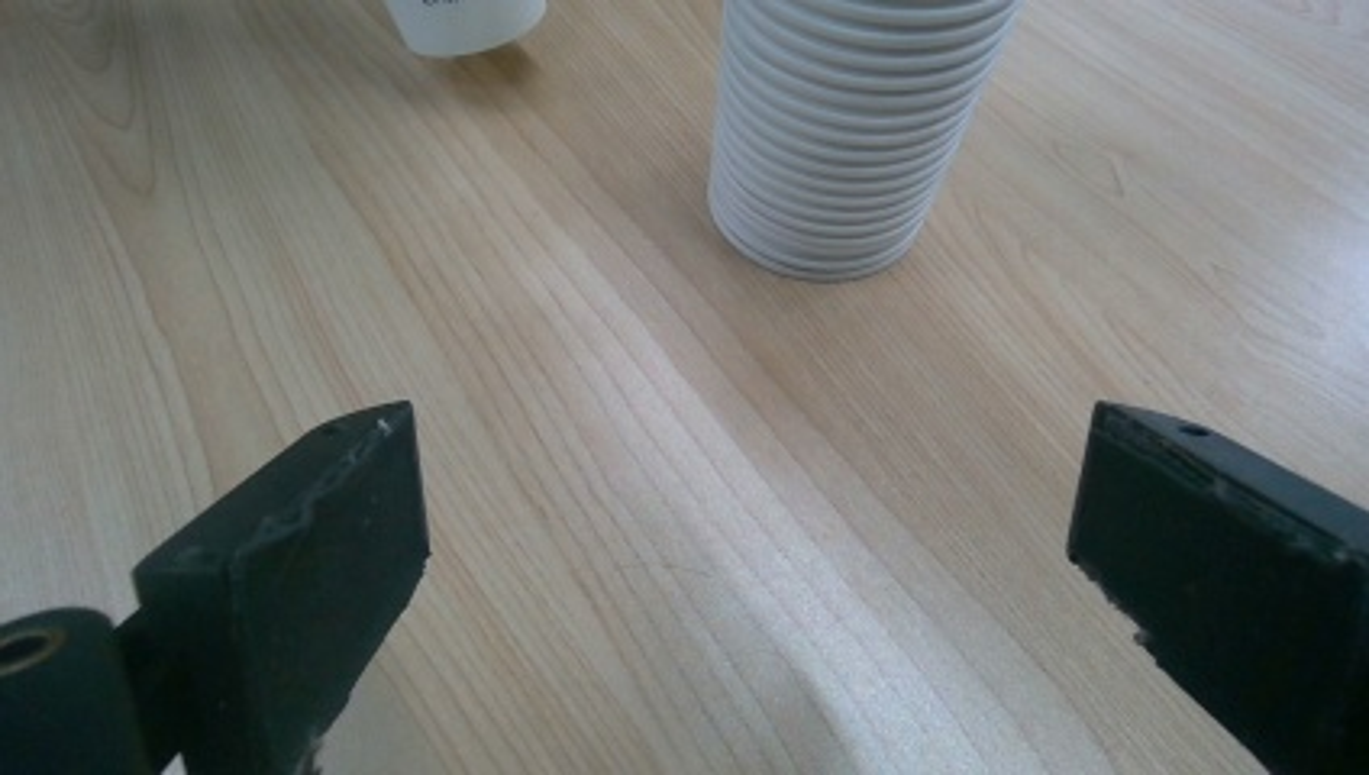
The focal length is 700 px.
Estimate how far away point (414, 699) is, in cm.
15.7
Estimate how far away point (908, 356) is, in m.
0.208
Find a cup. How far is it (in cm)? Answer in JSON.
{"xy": [854, 75], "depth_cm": 16.0}
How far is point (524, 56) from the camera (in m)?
0.278
